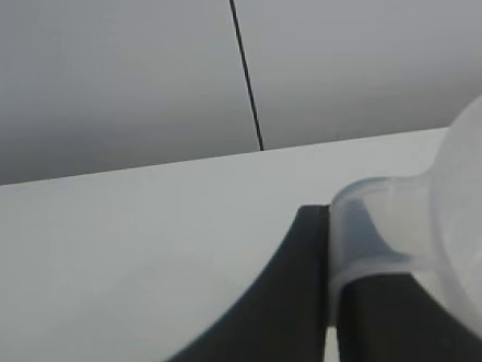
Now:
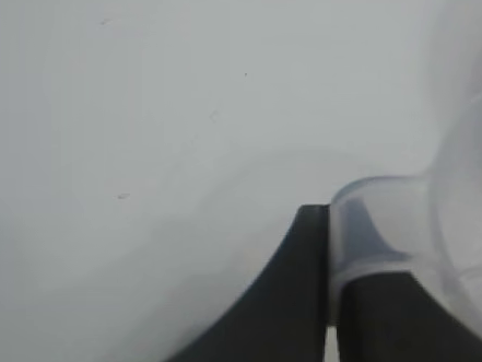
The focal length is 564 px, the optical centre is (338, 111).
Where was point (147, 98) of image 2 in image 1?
hidden
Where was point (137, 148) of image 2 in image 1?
out of view
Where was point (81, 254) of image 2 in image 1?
out of view
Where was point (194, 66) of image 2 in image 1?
hidden
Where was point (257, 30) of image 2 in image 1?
hidden
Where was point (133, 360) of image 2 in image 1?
out of view
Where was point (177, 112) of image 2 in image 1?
out of view
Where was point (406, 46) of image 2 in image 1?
hidden
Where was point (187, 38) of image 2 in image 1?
hidden
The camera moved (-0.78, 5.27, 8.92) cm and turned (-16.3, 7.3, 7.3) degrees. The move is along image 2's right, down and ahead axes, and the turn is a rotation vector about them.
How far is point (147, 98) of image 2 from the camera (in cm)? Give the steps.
Same point in image 1: hidden, so can't triangulate
Estimated depth ≈ 24.9 cm
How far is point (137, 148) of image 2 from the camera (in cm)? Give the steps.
Same point in image 1: out of view, so can't triangulate
Estimated depth ≈ 23.1 cm
